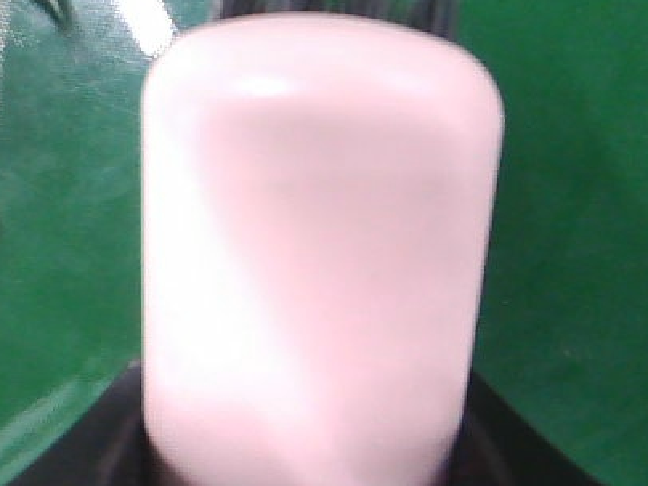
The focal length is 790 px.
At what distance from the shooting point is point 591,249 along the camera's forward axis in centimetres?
24.2

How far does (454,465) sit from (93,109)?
0.169 metres

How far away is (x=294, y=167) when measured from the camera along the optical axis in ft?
0.285

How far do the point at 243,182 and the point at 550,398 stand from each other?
0.195 metres

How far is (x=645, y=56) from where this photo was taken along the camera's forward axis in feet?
0.742

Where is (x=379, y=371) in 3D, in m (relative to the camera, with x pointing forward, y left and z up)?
(0.095, -0.007, -0.015)

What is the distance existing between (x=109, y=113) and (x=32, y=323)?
7.4 cm

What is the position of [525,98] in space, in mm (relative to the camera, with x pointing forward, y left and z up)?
(230, -58, 42)

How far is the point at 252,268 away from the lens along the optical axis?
91 mm

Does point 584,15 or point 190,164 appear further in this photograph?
point 584,15

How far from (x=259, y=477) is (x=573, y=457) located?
0.190 m

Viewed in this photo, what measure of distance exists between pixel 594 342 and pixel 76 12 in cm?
18.5

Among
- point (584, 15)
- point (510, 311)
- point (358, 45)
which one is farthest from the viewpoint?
point (510, 311)

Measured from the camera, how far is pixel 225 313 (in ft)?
0.304

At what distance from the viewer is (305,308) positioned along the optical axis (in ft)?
0.302

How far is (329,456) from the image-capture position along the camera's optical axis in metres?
0.098

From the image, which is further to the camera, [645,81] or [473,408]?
[645,81]

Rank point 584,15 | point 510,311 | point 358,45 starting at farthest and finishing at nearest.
1. point 510,311
2. point 584,15
3. point 358,45

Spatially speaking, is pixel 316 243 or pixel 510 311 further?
pixel 510 311

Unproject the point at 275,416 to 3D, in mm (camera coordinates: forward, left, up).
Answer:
(96, 6, -21)

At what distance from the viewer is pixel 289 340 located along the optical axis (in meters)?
0.093

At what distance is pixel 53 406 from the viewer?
0.262 m
